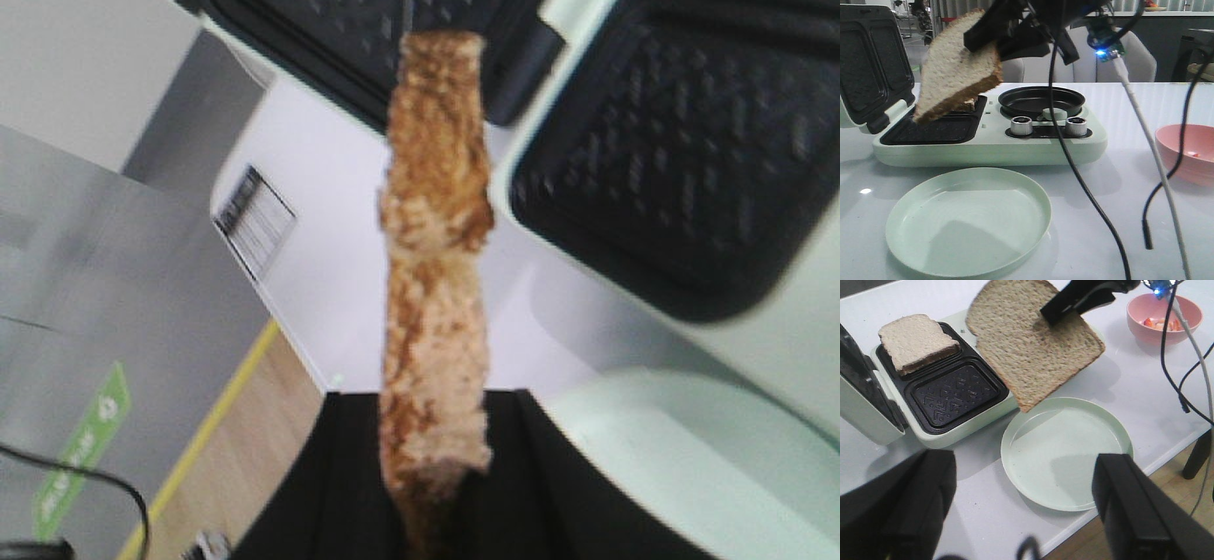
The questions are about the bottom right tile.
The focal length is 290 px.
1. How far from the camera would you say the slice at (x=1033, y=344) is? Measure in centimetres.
29.5
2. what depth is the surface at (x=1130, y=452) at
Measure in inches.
15.7
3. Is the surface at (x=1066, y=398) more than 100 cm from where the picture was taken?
nope
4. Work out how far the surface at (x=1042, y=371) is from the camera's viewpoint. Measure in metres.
0.291
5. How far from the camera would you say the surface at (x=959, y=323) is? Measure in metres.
0.549
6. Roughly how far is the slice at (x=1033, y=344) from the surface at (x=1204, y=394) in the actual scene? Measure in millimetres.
347
